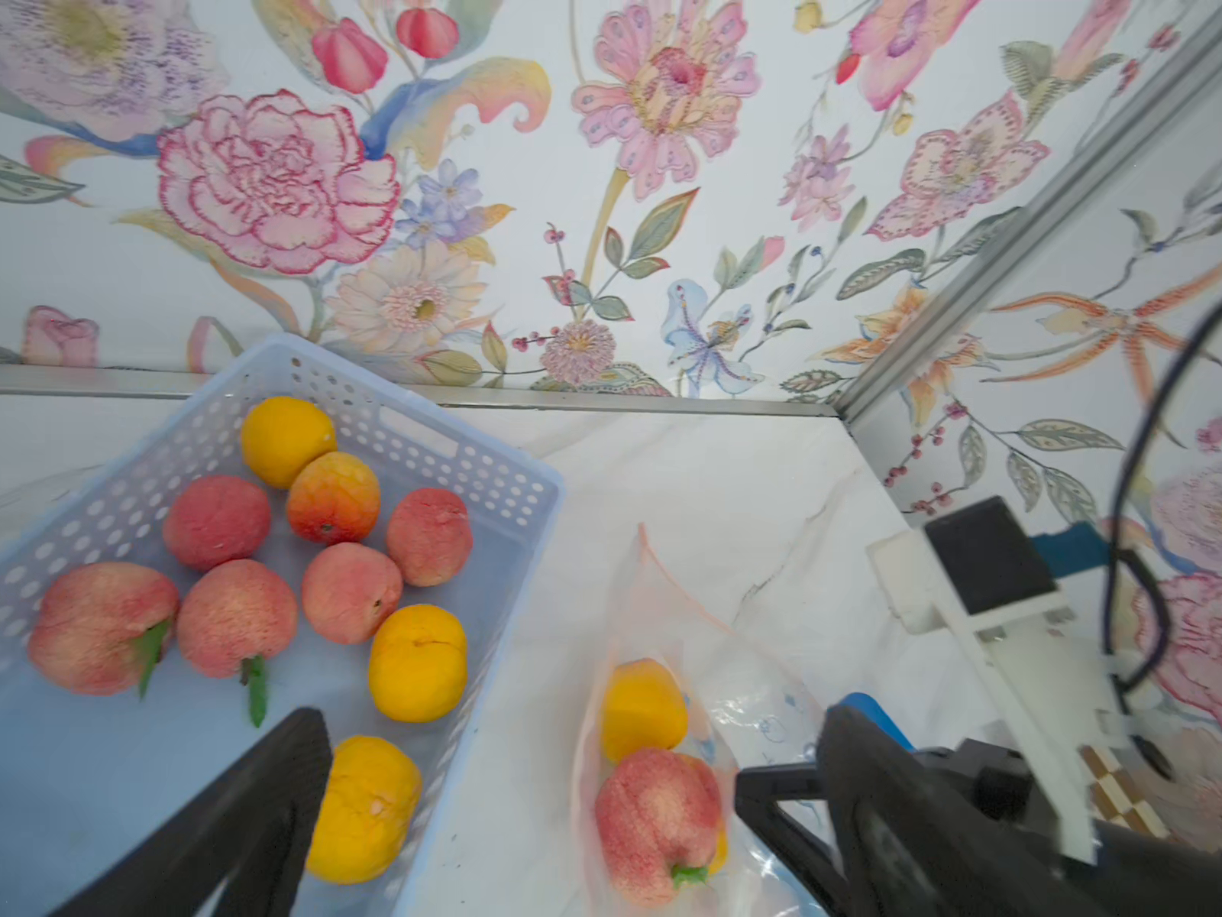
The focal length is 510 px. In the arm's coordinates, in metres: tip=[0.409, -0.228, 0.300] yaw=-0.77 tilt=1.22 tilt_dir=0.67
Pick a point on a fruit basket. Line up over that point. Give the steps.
Fruit basket: at (10, 778)
Going straight down, the gripper lands at: (431, 856)
Error right in the image ≈ -0.209 m
Error up in the image ≈ 0.032 m
Image right, in the arm's axes = (cos(yaw), sin(yaw)) = (cos(-0.77), sin(-0.77)) = (0.718, -0.696)
Image up, in the arm's axes = (-sin(yaw), cos(yaw)) = (0.696, 0.718)
Move = error right · image right + error up · image up = -0.209 · (0.718, -0.696) + 0.032 · (0.696, 0.718) = (-0.128, 0.168) m
New position = tip + move = (0.409, -0.228) + (-0.128, 0.168) = (0.281, -0.060) m
Distance to move = √((-0.128)² + 0.168²) = 0.211 m
Lined up before moving (within 0.02 m)? 0.211 ≥ 0.02, so no
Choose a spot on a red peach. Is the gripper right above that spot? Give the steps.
Red peach: at (350, 581)
Going straight down, the gripper lands at: (431, 856)
Error right in the image ≈ -0.069 m
Error up in the image ≈ 0.130 m
Image right, in the arm's axes = (cos(yaw), sin(yaw)) = (cos(-0.77), sin(-0.77)) = (0.718, -0.696)
Image up, in the arm's axes = (-sin(yaw), cos(yaw)) = (0.696, 0.718)
Move = error right · image right + error up · image up = -0.069 · (0.718, -0.696) + 0.130 · (0.696, 0.718) = (0.041, 0.141) m
New position = tip + move = (0.409, -0.228) + (0.041, 0.141) = (0.450, -0.087) m
Distance to move = √(0.041² + 0.141²) = 0.147 m
Lined up (within 0.02 m)? 0.147 ≥ 0.02, so no
